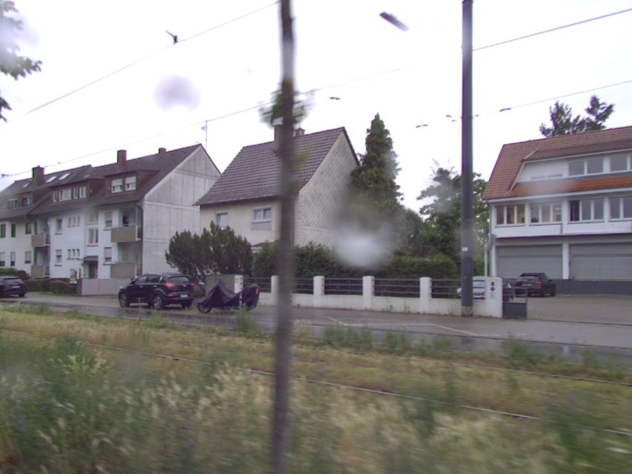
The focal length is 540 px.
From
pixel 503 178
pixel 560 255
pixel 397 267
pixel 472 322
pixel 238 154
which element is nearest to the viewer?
pixel 472 322

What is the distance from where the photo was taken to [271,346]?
11423 mm

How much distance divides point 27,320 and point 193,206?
26.9 m

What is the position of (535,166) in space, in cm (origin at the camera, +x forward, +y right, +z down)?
(4385, 1692, -524)

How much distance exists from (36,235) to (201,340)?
1714 inches

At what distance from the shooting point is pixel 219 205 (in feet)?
115

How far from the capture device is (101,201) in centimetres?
4353

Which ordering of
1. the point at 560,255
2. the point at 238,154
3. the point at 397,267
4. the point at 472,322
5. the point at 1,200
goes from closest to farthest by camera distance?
the point at 472,322, the point at 397,267, the point at 238,154, the point at 560,255, the point at 1,200

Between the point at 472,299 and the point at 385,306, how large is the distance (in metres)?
3.66

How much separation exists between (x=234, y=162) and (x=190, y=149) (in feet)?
25.7

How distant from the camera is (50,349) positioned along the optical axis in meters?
10.2

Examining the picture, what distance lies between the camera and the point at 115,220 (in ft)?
138

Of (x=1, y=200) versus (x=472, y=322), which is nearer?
(x=472, y=322)

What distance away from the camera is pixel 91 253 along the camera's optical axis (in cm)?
4408

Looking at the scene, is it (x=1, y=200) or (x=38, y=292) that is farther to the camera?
(x=1, y=200)

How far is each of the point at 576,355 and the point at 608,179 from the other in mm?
35742

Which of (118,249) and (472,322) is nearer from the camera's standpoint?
(472,322)

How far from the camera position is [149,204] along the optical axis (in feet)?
132

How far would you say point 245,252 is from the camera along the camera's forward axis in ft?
93.6

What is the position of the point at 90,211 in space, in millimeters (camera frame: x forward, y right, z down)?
(43984, -18805, -2100)

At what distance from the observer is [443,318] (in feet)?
65.5

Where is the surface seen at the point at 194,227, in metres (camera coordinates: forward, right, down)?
(43.76, -10.04, -0.73)

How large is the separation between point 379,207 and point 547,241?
55.2ft
